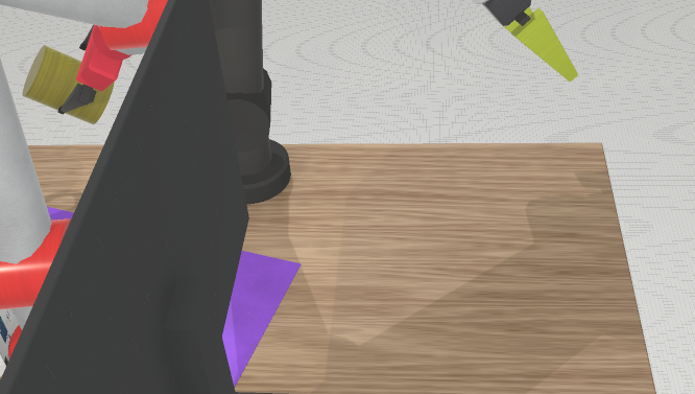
| more distant: the mug at column 60, row 84 or point column 296, row 87 | point column 296, row 87 |
| range to point column 171, row 335 (mm) | 706 |
| point column 97, row 149 z distance from camera (mm) | 1338 |
| distance from camera to point column 12, row 315 (mm) | 1066 |
